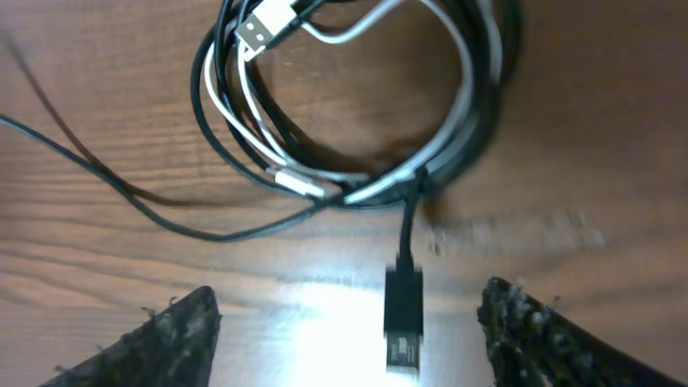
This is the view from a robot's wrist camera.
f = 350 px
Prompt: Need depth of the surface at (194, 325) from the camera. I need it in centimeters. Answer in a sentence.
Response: The surface at (194, 325) sits about 8.2 cm away.

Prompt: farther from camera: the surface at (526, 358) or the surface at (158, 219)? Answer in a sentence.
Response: That's the surface at (158, 219).

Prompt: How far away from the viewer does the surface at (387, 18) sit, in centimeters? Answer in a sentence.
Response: Its depth is about 17.4 cm.

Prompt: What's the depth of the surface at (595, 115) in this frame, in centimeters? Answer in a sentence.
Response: The surface at (595, 115) sits about 15.8 cm away.

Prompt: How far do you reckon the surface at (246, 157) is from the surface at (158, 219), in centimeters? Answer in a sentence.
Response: They're about 7.1 cm apart.

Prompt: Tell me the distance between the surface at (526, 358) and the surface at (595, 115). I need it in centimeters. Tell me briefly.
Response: ~13.2 cm

